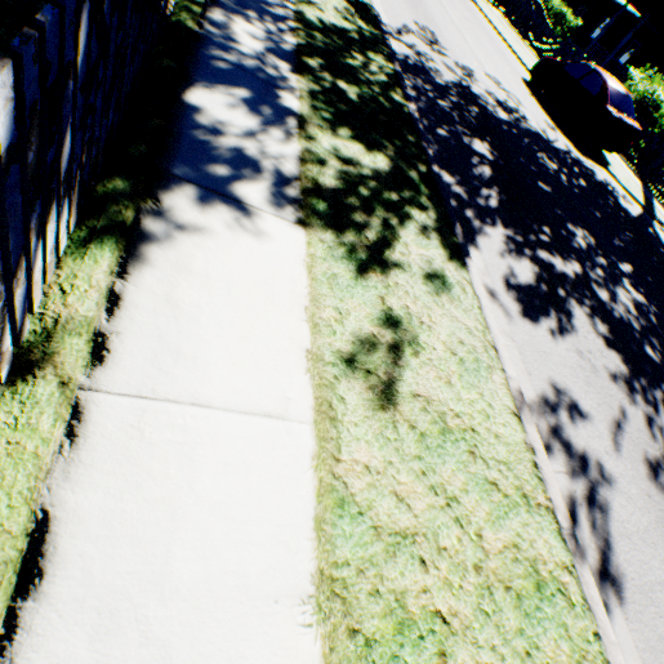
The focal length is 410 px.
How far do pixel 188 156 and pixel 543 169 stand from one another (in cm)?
862

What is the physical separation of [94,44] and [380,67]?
6.40m

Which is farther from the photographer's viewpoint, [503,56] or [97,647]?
[503,56]

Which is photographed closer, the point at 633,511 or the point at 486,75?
the point at 633,511

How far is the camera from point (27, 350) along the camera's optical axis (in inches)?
75.0

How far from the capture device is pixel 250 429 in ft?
7.09

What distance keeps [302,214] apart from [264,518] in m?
2.47

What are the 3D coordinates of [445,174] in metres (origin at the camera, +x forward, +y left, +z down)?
(6.11, -1.65, -2.27)

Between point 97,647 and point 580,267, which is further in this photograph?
point 580,267

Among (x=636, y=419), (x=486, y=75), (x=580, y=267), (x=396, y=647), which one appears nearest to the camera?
(x=396, y=647)

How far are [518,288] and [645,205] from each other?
11152 millimetres

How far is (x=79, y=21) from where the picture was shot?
62.9 inches

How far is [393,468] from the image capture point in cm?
246

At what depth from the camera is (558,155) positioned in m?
11.0

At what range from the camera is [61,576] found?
1.46m

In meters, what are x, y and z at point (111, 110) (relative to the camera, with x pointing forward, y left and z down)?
(2.63, 1.37, -1.37)

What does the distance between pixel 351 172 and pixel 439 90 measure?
5.69m

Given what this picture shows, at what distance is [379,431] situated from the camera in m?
2.58

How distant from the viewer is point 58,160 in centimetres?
181

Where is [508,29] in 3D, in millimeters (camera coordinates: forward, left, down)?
(23767, -9846, -16810)

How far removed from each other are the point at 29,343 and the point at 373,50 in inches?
305

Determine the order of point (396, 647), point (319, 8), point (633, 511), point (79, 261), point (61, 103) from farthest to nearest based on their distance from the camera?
point (319, 8) → point (633, 511) → point (79, 261) → point (396, 647) → point (61, 103)

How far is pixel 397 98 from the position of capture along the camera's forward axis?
21.7 feet
